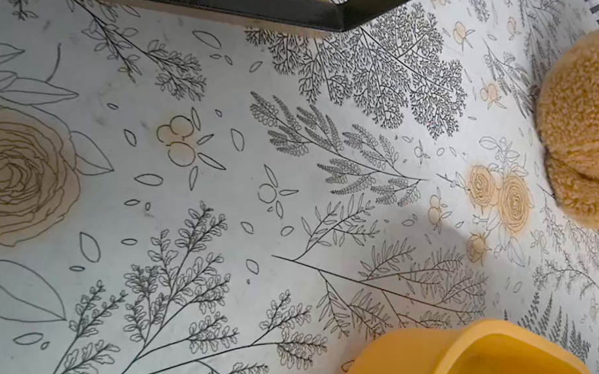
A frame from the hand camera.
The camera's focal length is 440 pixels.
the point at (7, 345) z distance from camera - 15.5 cm
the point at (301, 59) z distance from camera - 21.5 cm
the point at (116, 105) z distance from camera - 17.4 cm
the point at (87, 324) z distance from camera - 16.5 cm
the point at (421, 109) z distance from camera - 25.5 cm
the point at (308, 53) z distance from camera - 21.7 cm
